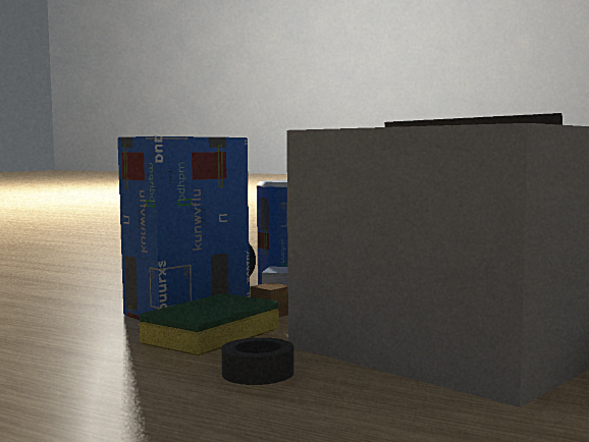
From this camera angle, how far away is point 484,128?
0.428 m

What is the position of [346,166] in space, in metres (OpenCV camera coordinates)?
(0.037, -0.039, 0.509)

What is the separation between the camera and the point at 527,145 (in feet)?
1.342

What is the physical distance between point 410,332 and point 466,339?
0.144 ft

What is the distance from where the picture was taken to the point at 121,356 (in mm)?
545

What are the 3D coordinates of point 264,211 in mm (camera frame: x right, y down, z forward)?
(-31, -10, 747)

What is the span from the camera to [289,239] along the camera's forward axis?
0.556 m

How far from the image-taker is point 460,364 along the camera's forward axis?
453 millimetres

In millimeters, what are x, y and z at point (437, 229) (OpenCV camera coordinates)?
(92, 6, 458)

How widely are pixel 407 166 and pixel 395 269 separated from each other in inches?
2.78

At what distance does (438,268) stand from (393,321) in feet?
0.179

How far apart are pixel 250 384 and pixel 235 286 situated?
0.729ft

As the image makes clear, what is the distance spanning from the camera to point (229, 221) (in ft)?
2.231

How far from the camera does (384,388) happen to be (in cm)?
46.3

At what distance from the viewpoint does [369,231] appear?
49.8 cm

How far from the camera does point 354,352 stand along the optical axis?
0.517m
